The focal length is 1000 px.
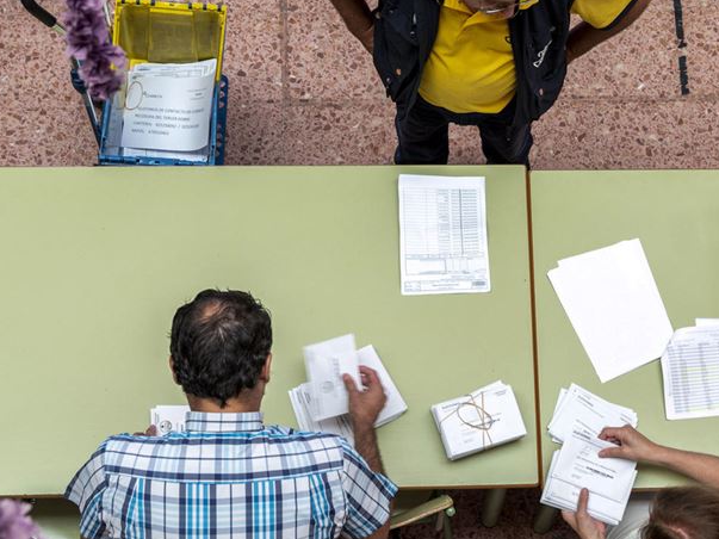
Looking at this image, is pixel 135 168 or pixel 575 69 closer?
pixel 135 168

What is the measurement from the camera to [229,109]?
3411mm

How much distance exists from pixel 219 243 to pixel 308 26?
1.25m

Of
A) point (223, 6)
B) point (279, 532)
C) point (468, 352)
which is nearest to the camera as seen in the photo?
point (279, 532)

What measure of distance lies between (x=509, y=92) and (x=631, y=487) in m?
1.01

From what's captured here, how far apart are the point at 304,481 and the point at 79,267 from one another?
850 mm

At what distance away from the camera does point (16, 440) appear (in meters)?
2.38

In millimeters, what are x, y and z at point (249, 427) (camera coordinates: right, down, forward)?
(-217, 317, 2066)

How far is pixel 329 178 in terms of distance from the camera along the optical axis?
2536mm

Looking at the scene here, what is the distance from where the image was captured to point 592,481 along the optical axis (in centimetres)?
233

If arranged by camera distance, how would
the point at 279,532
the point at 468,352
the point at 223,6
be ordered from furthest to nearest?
1. the point at 223,6
2. the point at 468,352
3. the point at 279,532

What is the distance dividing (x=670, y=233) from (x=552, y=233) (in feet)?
1.01

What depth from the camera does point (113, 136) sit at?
9.24 ft

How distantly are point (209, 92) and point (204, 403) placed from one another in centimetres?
106

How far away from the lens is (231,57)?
347 cm

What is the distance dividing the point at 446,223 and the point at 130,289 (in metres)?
0.77

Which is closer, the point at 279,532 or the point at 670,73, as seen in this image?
the point at 279,532

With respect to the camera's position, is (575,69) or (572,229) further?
(575,69)

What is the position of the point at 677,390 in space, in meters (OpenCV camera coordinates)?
(0.77, 0.30, 2.37)

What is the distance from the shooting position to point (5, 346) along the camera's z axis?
8.02 ft

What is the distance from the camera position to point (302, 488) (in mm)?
2006

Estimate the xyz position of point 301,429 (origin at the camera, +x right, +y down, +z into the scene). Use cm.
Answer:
(-13, 37, 234)

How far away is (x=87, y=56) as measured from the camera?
6.81 ft
